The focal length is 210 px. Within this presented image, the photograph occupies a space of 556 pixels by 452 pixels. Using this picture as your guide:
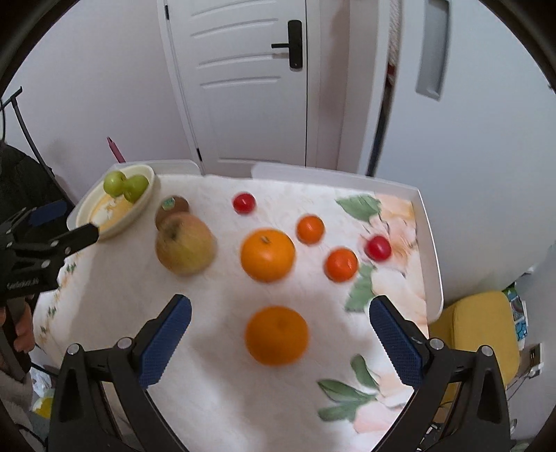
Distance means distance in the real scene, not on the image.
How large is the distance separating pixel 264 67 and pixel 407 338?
1172 mm

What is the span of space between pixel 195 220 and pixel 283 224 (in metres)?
0.118

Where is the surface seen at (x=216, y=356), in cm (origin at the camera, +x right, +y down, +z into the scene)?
(-6.3, 12.1, 18.6)

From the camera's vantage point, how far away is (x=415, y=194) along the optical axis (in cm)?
27.7

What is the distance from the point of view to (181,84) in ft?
3.057

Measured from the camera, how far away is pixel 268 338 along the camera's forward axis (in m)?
0.158

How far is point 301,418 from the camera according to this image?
0.473ft

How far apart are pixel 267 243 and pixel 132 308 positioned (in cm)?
19.6

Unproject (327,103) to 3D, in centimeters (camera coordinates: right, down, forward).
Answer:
(25.1, -68.4, 91.5)

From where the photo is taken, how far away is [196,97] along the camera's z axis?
1.005 m

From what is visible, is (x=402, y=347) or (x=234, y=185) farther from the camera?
(x=234, y=185)

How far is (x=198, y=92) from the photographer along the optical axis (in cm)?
97.8

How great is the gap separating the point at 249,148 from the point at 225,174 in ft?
1.031

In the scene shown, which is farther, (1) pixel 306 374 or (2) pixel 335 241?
(2) pixel 335 241

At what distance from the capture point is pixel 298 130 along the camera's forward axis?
3.567ft

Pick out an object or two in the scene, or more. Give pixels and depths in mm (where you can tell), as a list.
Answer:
- big yellow-brown apple [184, 243]: 207 mm
- yellow stool [476, 323]
- cream bowl [121, 215]

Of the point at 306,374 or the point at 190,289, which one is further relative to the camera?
the point at 190,289

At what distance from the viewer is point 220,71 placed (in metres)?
0.861
